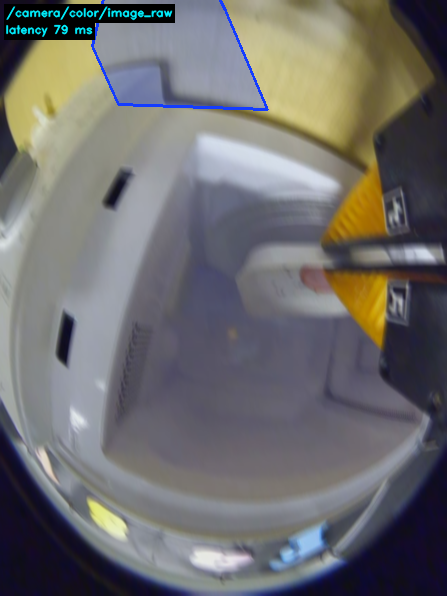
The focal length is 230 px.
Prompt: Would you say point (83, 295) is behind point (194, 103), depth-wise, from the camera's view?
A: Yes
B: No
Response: B: No

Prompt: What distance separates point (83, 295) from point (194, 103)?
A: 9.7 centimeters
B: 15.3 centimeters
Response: B: 15.3 centimeters

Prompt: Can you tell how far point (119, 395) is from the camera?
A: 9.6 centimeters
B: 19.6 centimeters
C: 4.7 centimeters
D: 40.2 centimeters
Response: A: 9.6 centimeters

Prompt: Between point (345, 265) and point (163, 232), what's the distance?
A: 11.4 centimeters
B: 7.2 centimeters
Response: A: 11.4 centimeters

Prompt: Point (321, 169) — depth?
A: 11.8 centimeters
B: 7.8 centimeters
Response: A: 11.8 centimeters

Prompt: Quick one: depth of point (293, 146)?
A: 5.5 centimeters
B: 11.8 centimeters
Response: B: 11.8 centimeters

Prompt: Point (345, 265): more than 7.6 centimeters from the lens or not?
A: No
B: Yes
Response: B: Yes

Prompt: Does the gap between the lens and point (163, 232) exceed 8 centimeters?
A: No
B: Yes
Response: B: Yes

